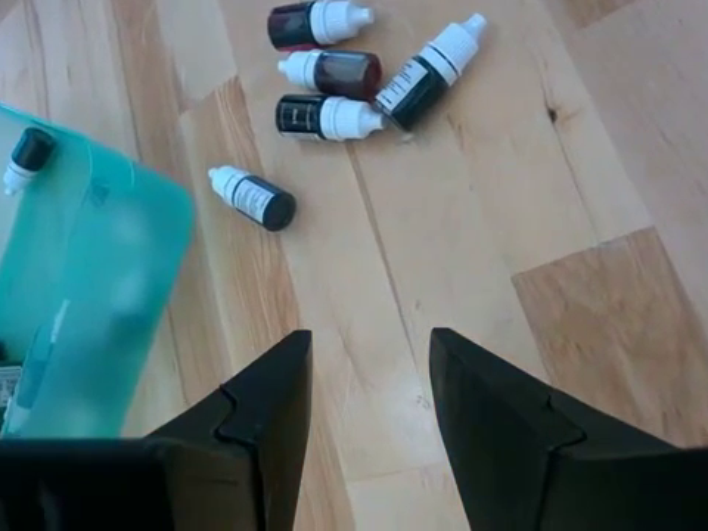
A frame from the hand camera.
9 cm: is point (508,282) farther than that from the camera?
yes
10 cm: is point (164,236) farther than that from the camera?
yes
10 cm: is point (205,142) farther than that from the camera?
yes
